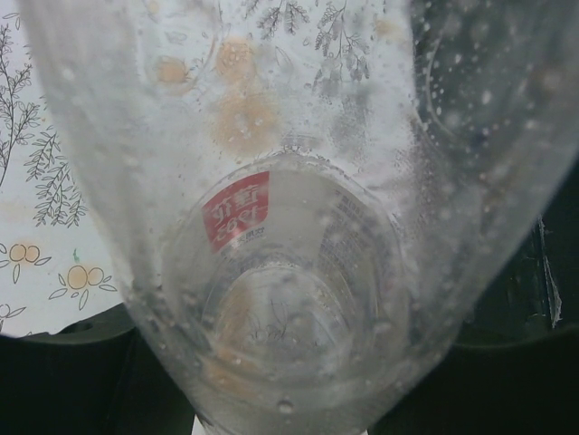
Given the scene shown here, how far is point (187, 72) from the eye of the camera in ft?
0.72

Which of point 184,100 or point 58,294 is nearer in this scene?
point 58,294

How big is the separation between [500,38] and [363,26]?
0.328 ft

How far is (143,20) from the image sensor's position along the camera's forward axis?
22.4 centimetres

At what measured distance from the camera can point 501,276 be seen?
20.6 centimetres

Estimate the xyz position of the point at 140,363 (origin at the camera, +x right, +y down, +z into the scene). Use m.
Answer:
(-0.030, 0.030, 0.074)

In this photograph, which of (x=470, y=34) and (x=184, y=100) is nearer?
(x=184, y=100)

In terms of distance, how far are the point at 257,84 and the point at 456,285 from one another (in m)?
0.17

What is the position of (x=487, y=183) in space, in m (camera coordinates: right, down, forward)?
(0.130, -0.024, 0.223)

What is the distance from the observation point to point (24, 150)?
20.6 cm

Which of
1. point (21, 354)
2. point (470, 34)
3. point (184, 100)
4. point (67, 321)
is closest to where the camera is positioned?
point (21, 354)

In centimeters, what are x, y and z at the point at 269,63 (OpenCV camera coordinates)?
(-0.8, -9.8, 22.2)

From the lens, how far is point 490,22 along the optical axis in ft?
0.80

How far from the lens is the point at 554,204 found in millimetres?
213

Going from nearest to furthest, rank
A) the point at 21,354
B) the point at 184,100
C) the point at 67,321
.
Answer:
the point at 21,354
the point at 67,321
the point at 184,100

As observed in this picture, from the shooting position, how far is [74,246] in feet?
0.65

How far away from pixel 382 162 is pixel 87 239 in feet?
0.58

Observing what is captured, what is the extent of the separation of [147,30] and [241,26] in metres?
0.06

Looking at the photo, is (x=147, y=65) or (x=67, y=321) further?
(x=147, y=65)

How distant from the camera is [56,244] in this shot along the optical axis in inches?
7.76

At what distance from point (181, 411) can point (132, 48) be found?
21.4cm

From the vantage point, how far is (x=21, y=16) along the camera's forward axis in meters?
0.22

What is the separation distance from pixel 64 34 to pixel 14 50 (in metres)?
0.03
